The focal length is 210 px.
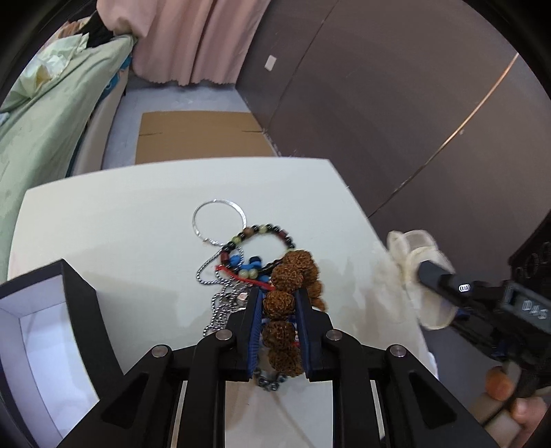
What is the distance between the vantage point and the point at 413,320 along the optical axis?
0.216 meters

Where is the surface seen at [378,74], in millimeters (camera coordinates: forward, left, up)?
(461, -323, 526)

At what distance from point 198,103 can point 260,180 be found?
3.966 ft

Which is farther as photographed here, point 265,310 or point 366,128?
point 366,128

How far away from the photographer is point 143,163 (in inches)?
27.58

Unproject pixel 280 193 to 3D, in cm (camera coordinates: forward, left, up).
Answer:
(23.8, -0.4, 5.2)

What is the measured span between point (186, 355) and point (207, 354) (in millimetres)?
11

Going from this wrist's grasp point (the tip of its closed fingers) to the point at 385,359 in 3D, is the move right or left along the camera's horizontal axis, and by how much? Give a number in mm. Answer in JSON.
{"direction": "right", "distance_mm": 42}

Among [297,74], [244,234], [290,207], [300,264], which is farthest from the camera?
[297,74]

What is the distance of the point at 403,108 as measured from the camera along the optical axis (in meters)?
0.443

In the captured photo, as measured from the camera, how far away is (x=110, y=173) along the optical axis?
0.166m

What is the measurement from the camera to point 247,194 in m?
0.221

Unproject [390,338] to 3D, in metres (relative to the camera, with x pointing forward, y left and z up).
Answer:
(0.193, -0.126, -0.109)

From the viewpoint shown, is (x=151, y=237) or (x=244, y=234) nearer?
(x=151, y=237)

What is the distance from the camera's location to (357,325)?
7.46 inches

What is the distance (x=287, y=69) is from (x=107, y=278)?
1125 mm

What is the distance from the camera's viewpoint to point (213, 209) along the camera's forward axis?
0.196m

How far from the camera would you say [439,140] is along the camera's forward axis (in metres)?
0.383

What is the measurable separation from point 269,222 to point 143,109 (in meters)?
1.230

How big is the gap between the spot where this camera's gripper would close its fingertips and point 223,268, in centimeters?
5.7

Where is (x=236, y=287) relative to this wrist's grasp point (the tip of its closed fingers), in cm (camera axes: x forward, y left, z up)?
(3.5, 3.3, -0.3)

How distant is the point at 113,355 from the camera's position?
96 millimetres

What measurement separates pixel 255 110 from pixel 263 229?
1.220 m

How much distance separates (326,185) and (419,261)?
7.00 inches

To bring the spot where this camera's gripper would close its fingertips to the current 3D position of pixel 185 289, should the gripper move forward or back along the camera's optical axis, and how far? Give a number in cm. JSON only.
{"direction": "forward", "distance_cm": 2.0}

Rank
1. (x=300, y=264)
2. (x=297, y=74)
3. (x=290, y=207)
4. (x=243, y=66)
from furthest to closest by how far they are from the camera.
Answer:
1. (x=243, y=66)
2. (x=297, y=74)
3. (x=290, y=207)
4. (x=300, y=264)

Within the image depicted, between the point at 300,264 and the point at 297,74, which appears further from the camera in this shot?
the point at 297,74
